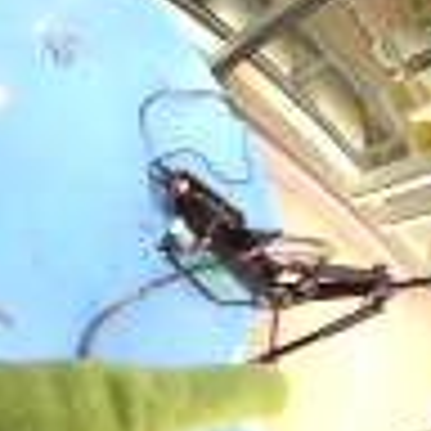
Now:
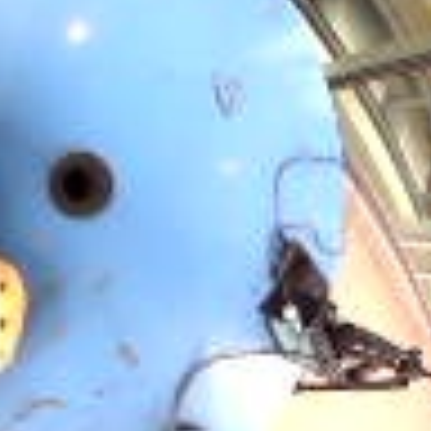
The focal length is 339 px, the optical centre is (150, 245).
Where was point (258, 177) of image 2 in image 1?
[119, 117]
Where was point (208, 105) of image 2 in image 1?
[39, 59]
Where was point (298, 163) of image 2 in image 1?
[164, 96]
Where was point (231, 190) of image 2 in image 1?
[85, 130]
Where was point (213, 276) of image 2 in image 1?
[83, 216]
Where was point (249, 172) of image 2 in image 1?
[106, 113]
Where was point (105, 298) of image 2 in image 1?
out of view
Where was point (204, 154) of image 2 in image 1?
[46, 101]
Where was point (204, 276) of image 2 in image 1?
[72, 217]
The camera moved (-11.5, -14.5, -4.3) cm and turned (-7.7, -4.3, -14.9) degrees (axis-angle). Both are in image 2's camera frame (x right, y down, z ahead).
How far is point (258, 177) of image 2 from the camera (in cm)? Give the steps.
Same point in image 1: (119, 117)
Lens distortion: too large to triangulate
Estimated depth ≈ 47.3 cm
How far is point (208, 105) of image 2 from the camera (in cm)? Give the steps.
Same point in image 1: (39, 59)
Lens distortion: too large to triangulate
Estimated depth ≈ 42.6 cm
